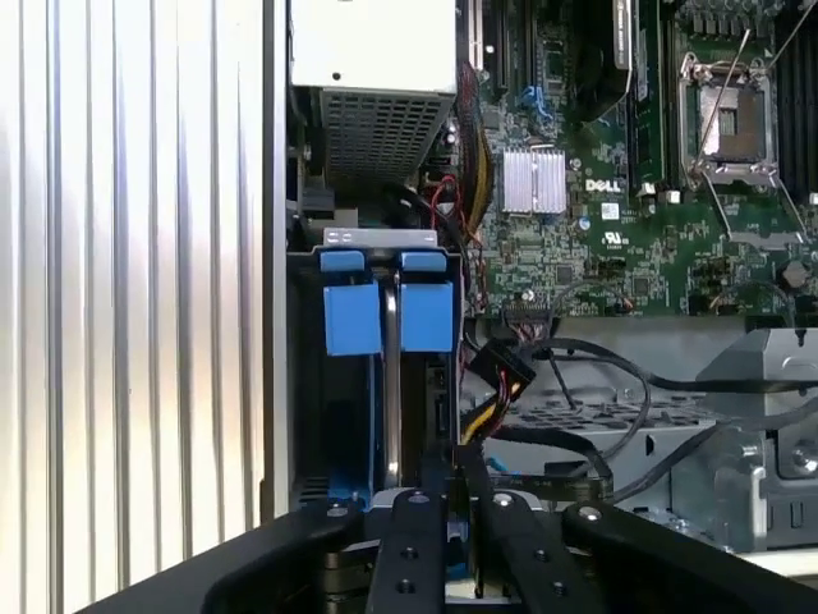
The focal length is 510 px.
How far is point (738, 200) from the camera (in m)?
0.38
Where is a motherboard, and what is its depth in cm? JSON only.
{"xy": [648, 192], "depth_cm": 34.3}
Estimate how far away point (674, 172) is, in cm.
35.1
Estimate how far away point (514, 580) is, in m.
0.08
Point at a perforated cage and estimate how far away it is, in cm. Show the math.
Location: (381, 133)
Edge pixels: (326, 135), (435, 135)
Span in pixels = 435 - 326 = 109 px
Physical span ≈ 5.0 cm
Depth = focal length * physical span / span in pixels = 510 * 5.0 / 109 = 23.4 cm
